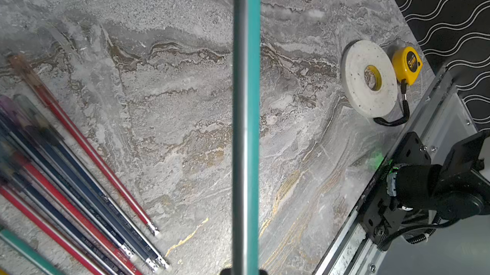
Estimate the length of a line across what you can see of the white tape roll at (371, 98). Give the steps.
Physical size: about 12.0 cm
Edges: (355, 42), (383, 116)
Size in the image = sqrt((383 - 355)^2 + (116 - 42)^2) = 79 px
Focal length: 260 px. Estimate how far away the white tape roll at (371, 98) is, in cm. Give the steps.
Depth = focal length * physical size / size in the image = 260 * 12.0 / 79 = 39.5 cm
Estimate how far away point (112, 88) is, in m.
0.26
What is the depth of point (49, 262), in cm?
21.6
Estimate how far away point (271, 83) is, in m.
0.34
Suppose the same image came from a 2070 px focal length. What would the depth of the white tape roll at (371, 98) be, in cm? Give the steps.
Depth = focal length * physical size / size in the image = 2070 * 12.0 / 79 = 314.4 cm
